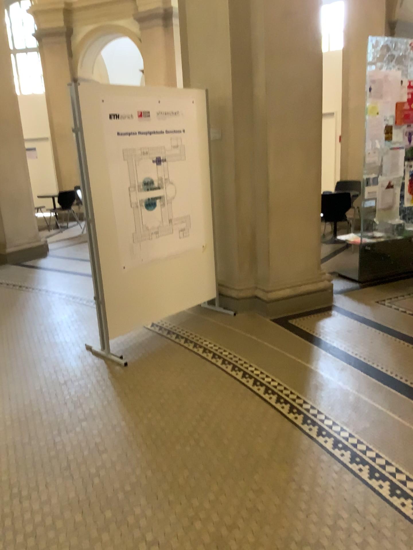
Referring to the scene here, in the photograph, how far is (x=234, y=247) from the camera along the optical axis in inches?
164

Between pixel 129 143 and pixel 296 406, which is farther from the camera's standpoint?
pixel 129 143

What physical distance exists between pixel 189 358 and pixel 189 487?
134cm

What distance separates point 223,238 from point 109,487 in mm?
2530

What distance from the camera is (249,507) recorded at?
196 centimetres

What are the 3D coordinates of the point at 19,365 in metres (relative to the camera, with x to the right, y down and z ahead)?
(-1.40, 0.69, 3.43)

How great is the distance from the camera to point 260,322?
3.99 metres

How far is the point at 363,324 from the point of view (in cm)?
381

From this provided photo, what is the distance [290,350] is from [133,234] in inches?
57.5

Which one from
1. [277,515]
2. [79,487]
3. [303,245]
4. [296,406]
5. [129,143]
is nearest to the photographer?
[277,515]

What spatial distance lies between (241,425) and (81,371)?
1.31 m

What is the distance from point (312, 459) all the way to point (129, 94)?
103 inches

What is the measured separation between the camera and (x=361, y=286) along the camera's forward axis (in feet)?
15.7

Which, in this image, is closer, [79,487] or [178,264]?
[79,487]

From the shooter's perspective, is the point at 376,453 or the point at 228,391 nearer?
the point at 376,453

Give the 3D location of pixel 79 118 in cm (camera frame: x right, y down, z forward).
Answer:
(-85, -103, 305)

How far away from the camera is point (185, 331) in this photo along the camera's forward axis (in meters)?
3.88

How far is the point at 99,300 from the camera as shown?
11.1 feet

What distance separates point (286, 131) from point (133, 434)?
8.80ft

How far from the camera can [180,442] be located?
7.91 feet

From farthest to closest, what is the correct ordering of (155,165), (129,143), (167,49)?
(167,49), (155,165), (129,143)

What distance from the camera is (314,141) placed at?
4023 millimetres

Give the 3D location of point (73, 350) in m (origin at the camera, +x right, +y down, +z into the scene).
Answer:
(-1.06, 0.61, 3.63)
